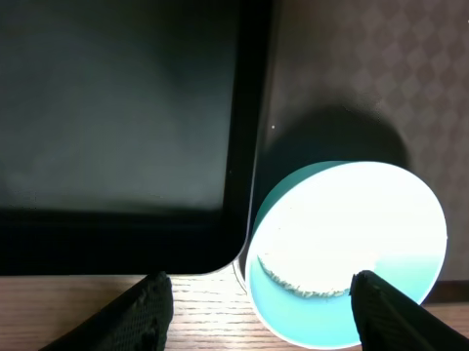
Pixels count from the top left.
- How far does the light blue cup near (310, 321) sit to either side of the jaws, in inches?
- I'd say 1.3 in to the right.
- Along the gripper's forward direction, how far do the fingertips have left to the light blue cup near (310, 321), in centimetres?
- 7.1 cm ahead.
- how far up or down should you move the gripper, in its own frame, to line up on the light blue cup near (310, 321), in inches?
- Shift 4.0 in down.
